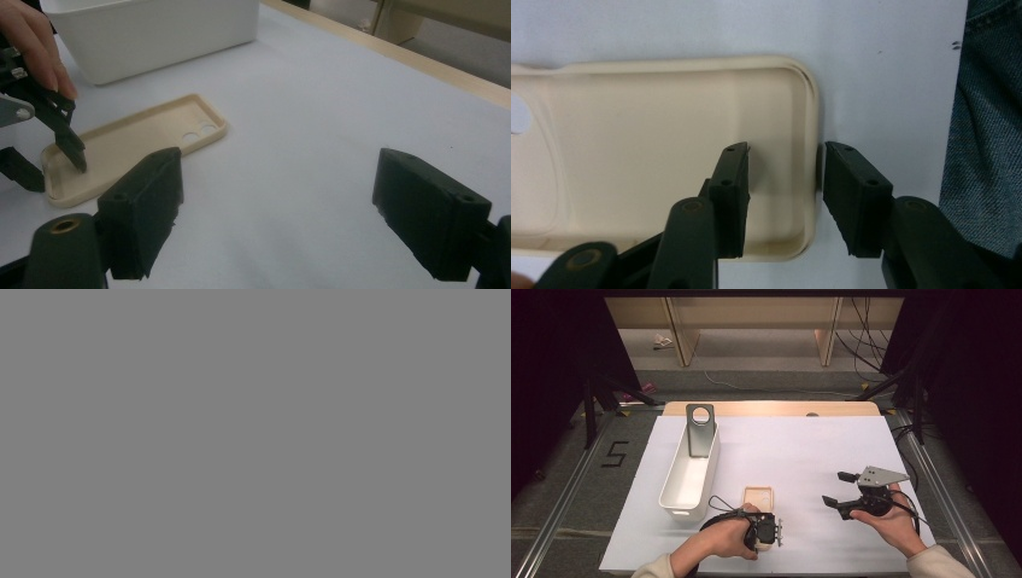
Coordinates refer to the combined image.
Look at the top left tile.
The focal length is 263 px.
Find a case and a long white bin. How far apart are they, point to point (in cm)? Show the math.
Case: pixel (145, 136), depth: about 27.6 cm
Long white bin: pixel (150, 36), depth: about 33.3 cm
Offset across the image: about 13.1 cm
Depth offset = 33.3 - 27.6 = 5.7 cm
Total distance = sqrt(offset across the image^2 + depth offset^2) = sqrt(13.1^2 + 5.7^2) = 14.3 cm
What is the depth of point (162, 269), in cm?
18.4
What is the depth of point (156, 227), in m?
0.074
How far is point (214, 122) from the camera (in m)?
0.291
